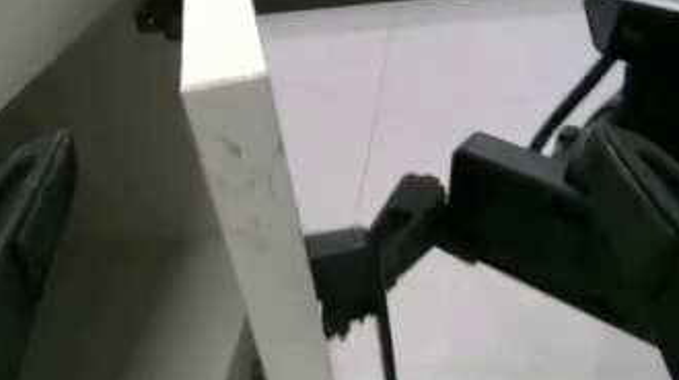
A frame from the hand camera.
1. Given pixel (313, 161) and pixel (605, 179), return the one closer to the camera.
It's pixel (605, 179).
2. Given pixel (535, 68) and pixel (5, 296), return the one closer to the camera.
It's pixel (5, 296).
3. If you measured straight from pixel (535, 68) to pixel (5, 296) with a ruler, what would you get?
Roughly 156.1 centimeters in a straight line.
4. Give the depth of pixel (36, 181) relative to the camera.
Looks like 10.6 centimeters.
